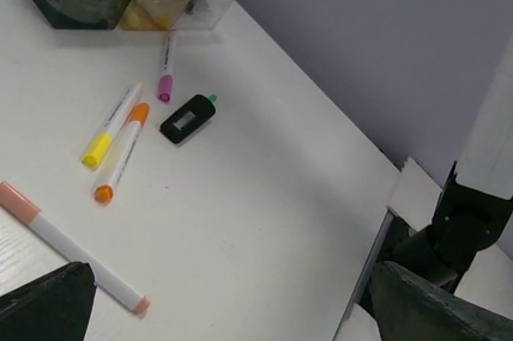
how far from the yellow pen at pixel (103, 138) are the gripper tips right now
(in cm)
25.8 cm.
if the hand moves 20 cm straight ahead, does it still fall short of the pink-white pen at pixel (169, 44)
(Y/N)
Y.
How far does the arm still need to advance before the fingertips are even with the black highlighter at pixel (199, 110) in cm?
29.2 cm.
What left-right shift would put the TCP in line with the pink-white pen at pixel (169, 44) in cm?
8.0 cm to the left.
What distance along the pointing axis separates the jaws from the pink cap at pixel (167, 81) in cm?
32.0 cm.
